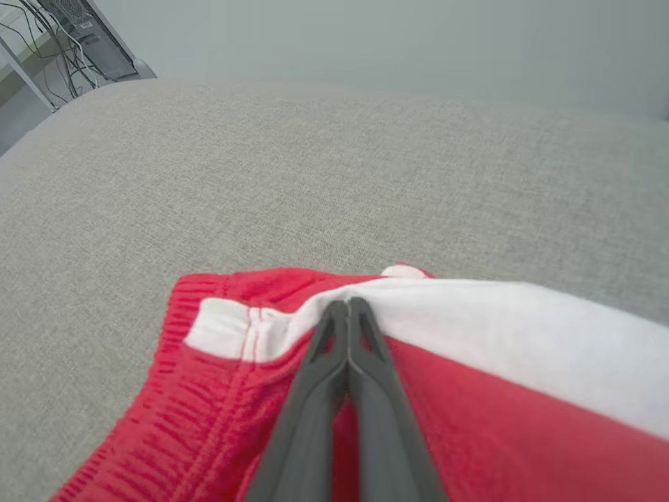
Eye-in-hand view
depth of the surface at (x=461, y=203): 7 in
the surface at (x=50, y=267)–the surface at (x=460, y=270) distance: 10 in
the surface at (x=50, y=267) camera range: 9 in
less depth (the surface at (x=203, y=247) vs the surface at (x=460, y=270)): The surface at (x=460, y=270)
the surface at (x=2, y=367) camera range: 8 in
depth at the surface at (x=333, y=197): 8 in
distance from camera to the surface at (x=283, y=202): 8 in
